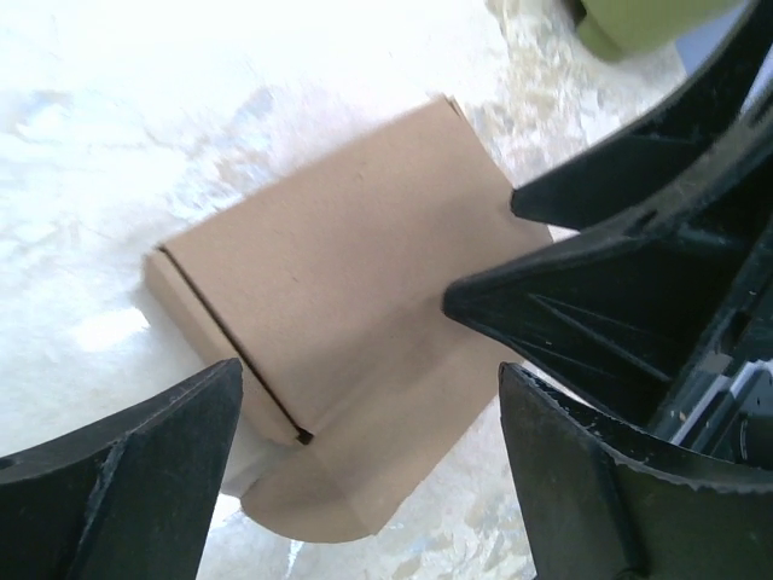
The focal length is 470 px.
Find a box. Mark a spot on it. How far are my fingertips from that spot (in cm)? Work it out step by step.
Where the fingertips would meet: pixel (368, 371), depth ≈ 14.8 cm
Box: pixel (315, 280), depth ≈ 19.4 cm
Forward = object depth − fingertip depth = 19.4 − 14.8 = 4.6 cm
Right of the fingertips ≈ -2.4 cm
Down from the fingertips ≈ -3.0 cm
Straight-line distance = √(forward² + right² + down²) = √(4.6² + (-2.4)² + (-3.0)²) = 6.0 cm
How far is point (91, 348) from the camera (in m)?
0.20
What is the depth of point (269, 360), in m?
0.18
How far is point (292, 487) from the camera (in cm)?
18.2
